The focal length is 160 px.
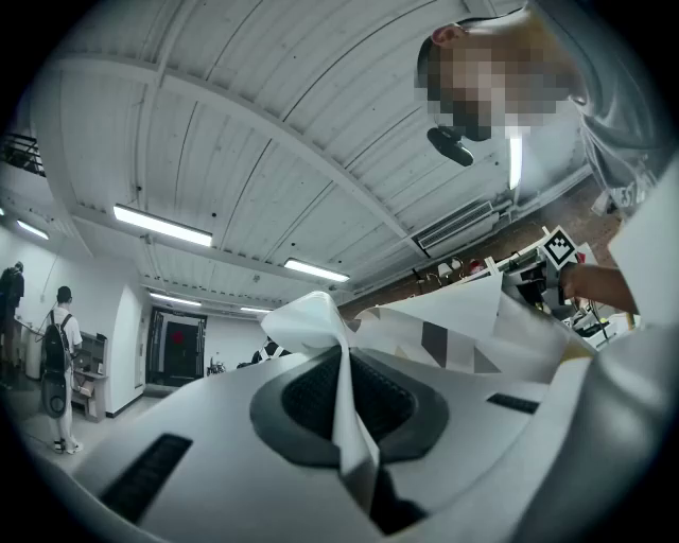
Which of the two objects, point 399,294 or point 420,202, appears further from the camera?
point 399,294

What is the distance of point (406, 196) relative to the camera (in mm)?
1931

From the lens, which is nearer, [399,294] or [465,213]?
[465,213]

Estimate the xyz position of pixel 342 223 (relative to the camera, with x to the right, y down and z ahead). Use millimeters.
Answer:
(-11, -704, 2226)

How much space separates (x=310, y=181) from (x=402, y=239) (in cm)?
161.6

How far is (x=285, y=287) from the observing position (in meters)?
3.95

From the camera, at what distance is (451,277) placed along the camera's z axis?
2.36 metres

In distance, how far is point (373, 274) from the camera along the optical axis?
3.86 metres

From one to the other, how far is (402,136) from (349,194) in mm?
870

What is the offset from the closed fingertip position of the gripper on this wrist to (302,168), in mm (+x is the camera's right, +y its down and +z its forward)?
(-415, -1116, 1321)

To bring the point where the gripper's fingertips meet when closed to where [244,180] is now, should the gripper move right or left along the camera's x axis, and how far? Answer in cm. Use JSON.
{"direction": "left", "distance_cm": 104.4}

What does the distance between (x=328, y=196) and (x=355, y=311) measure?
3175 mm

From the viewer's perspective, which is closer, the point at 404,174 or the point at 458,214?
the point at 404,174

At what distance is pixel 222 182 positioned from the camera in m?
1.33

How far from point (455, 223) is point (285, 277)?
311.1 cm

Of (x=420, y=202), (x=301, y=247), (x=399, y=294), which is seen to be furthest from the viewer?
(x=399, y=294)

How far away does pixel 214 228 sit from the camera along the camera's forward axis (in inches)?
71.52

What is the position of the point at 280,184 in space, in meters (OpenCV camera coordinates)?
(-0.674, -0.959, 1.536)

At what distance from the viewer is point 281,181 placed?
4.977 ft

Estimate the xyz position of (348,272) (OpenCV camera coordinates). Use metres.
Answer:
(0.127, -0.006, 3.585)

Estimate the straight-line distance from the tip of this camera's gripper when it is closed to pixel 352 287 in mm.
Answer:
4181

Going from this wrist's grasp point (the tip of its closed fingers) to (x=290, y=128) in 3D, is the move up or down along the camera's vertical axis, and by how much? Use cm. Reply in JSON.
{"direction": "up", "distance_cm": 122.9}

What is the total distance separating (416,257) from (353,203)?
6.835 ft

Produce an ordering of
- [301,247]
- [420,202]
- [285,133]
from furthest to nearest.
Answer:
1. [301,247]
2. [420,202]
3. [285,133]

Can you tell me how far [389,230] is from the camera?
8.287ft

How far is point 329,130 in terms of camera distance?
45.29 inches

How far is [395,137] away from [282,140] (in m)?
1.06
